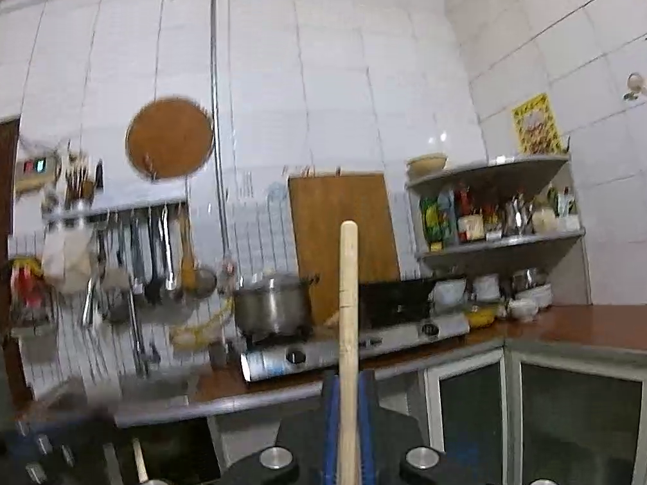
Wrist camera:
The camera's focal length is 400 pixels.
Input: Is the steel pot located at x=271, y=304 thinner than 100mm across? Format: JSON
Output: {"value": false}
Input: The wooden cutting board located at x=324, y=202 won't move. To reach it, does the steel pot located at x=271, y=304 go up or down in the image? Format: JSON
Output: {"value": "up"}
